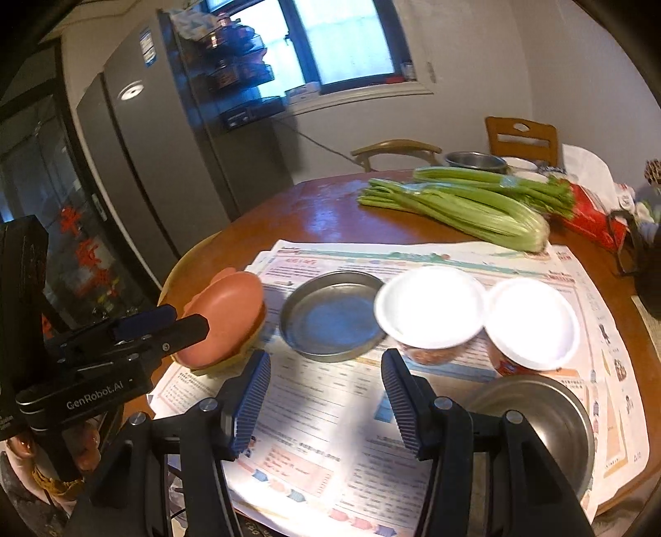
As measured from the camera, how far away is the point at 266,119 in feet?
3.83

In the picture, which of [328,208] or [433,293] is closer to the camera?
[433,293]

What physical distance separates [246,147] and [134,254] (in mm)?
1064

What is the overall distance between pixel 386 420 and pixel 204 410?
174 millimetres

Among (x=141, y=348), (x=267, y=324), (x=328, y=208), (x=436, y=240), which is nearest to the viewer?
(x=141, y=348)

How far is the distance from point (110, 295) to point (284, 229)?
159.8cm

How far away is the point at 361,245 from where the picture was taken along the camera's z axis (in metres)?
0.41

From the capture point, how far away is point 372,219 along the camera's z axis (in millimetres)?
481

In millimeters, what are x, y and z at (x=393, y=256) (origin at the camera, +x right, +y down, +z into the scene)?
(97, -47, 368)

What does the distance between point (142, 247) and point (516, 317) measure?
5.743 feet

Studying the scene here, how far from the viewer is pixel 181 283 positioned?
482 mm

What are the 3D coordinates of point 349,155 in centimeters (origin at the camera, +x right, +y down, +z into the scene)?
(12.1, -75.9, 130.7)

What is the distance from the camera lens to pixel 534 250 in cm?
28.5

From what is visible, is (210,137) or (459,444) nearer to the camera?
(459,444)

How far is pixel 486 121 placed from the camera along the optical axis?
80.4 centimetres

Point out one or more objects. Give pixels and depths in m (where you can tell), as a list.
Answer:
- salmon-pink plate (227, 318): 0.324 m
- steel bowl (537, 430)
- fridge (165, 165): 0.830 m
- yellowish dish (236, 359): 0.266 m
- shallow metal plate (331, 316): 0.312 m

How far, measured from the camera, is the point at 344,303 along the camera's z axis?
32.3 cm

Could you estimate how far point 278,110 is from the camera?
3.294 ft
